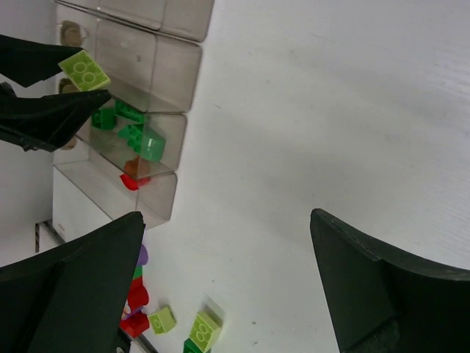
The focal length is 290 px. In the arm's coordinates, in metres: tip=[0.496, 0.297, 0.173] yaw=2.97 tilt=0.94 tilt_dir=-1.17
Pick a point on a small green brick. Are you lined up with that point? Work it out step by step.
Small green brick: pixel (162, 320)
Going straight down, the gripper lands at: (323, 182)
Gap right in the picture ≈ -0.232 m
Gap up in the picture ≈ -0.220 m
Picture right, in the arm's axes = (cos(yaw), sin(yaw)) = (cos(2.97), sin(2.97)) = (-0.985, 0.171)
Picture up, in the arm's axes = (-sin(yaw), cos(yaw)) = (-0.171, -0.985)
Move = gap right × picture right + gap up × picture up = -0.232 × (-0.985, 0.171) + (-0.220) × (-0.171, -0.985) = (0.266, 0.177) m
Target = tip + move = (0.496, 0.297) + (0.266, 0.177) = (0.762, 0.474) m
Length of the move = √(0.266² + 0.177²) = 0.320 m
Lined up (within 0.02 m)? 0.320 ≥ 0.02, so no
